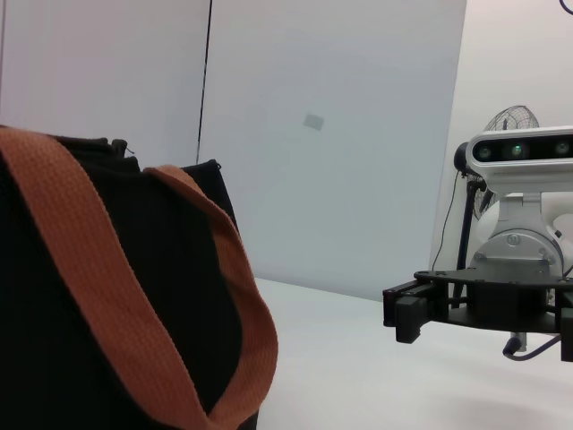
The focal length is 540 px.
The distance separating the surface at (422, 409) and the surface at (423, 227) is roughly 385 mm.
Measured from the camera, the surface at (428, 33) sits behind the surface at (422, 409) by 315 mm.
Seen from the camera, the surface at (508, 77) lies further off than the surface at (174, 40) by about 1166 mm.
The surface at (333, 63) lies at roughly 829 mm from the camera.
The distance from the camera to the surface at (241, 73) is 880 mm.
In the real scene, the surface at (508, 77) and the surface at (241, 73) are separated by 1438 mm, point to point.
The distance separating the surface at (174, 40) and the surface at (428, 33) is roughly 371 mm.
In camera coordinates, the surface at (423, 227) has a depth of 813 mm.
